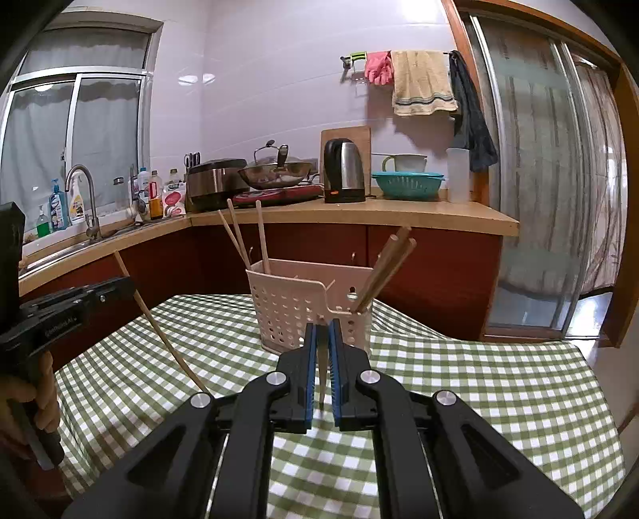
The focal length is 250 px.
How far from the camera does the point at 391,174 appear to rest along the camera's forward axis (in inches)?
32.26

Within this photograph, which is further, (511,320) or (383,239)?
(511,320)

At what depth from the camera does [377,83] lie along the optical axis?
823 mm

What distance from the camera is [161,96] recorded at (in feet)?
3.410

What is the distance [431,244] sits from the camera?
582mm

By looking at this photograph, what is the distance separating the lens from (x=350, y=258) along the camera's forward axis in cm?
69.4

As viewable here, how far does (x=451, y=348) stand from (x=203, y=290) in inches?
39.10

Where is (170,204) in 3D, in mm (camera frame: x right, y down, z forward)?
(-776, -333, 1056)

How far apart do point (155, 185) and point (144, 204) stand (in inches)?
4.77

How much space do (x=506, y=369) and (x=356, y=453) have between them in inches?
10.56

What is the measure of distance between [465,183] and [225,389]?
37.42 inches

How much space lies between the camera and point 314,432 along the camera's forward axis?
0.244 meters

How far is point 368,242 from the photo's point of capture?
65.3cm

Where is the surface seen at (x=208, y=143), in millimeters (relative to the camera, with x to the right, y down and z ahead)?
(-790, -880, 1425)

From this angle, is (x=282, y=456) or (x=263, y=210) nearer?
(x=282, y=456)

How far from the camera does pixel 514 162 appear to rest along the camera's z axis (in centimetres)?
96.3

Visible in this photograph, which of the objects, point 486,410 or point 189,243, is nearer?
point 486,410

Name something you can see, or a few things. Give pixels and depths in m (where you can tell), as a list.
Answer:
- sliding door (551,199)
- beige perforated utensil holder (303,307): 0.325 m
